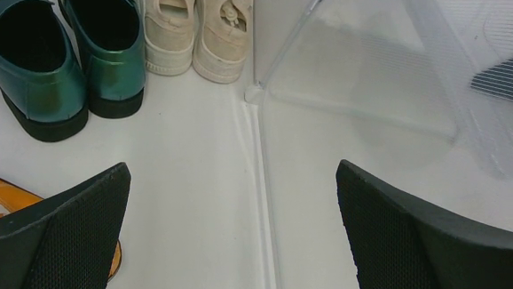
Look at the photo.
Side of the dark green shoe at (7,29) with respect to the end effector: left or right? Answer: Left, I think.
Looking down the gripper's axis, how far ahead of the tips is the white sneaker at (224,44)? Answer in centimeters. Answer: 32.3 centimeters along the approach axis.
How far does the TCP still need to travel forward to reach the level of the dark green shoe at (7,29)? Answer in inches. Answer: 9.7 inches in the pointing direction.
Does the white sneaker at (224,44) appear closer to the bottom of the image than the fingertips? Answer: No.
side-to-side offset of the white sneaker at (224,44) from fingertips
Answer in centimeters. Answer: Estimate: 1.1 centimeters to the left.
